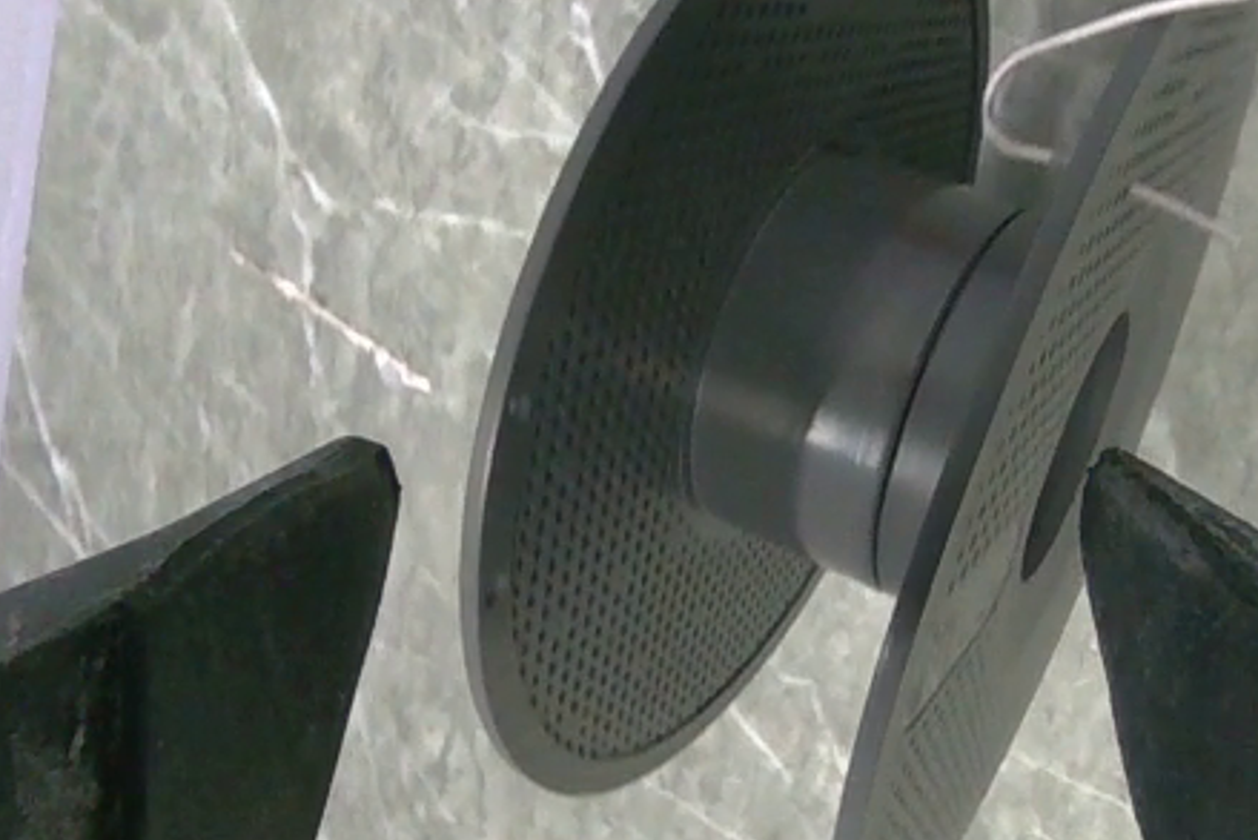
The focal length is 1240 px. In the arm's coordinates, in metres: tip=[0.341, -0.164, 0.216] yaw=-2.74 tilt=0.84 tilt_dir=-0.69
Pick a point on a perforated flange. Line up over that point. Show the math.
Perforated flange: at (832, 356)
Spot straight below the gripper: (926, 367)
Gap right in the picture: about -0.016 m
Gap up in the picture: about 0.000 m
Picture right, in the arm's axes = (cos(yaw), sin(yaw)) = (cos(-2.74), sin(-2.74)) = (-0.920, -0.391)
Picture up, in the arm's axes = (-sin(yaw), cos(yaw)) = (0.391, -0.920)
Move = gap right * picture right + gap up * picture up = -0.016 * (-0.920, -0.391) + 0.000 * (0.391, -0.920) = (0.015, 0.006) m
New position = tip + move = (0.341, -0.164) + (0.015, 0.006) = (0.356, -0.158) m
Distance to move = sqrt(0.015^2 + 0.006^2) = 0.016 m
Lined up to begin with (within 0.02 m)? 0.016 < 0.02, so yes
